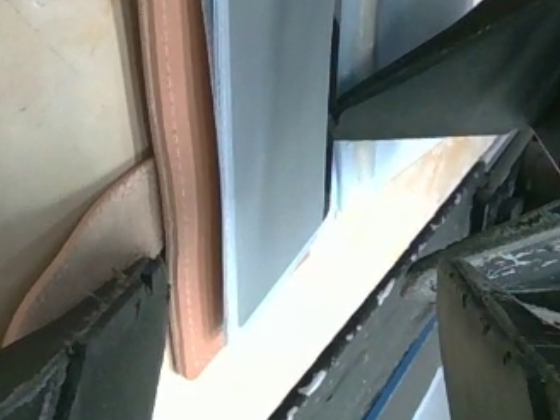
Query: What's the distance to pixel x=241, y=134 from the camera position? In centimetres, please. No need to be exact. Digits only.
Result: 15
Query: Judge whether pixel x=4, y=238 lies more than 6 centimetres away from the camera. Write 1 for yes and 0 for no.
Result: 1
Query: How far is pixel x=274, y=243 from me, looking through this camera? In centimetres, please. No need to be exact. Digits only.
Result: 19
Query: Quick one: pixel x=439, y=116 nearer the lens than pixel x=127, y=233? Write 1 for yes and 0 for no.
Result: 0
